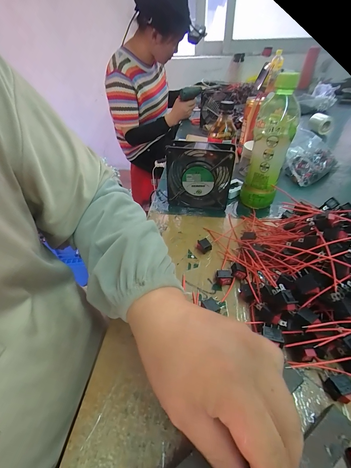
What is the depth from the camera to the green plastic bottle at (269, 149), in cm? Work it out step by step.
Edges: (295, 72), (249, 208)
Real span across the line of sight ≈ 25.9 cm
Apparent span = √((295 − 249)² + (208 − 72)²) = 144 px
Focal length ≈ 210 px
Distance = focal length × real span ÷ apparent span = 210 × 25.9 ÷ 144 = 37.8 cm
